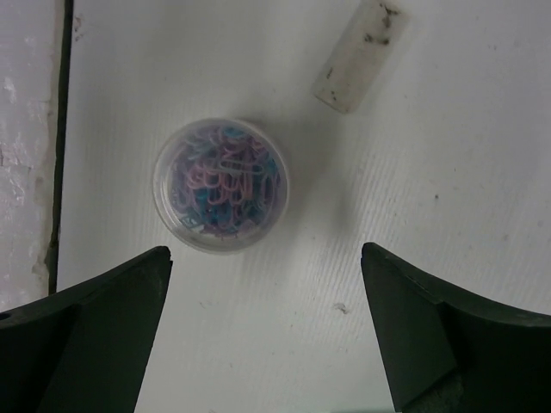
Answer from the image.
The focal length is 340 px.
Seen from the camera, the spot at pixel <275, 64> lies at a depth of 0.18 meters.
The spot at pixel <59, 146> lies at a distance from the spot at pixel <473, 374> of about 0.22 meters.
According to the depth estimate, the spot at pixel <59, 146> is 0.19 meters from the camera.
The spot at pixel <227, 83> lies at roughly 0.18 meters from the camera.
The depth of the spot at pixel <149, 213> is 0.20 meters.
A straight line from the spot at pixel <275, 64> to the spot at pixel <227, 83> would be 0.03 meters long.
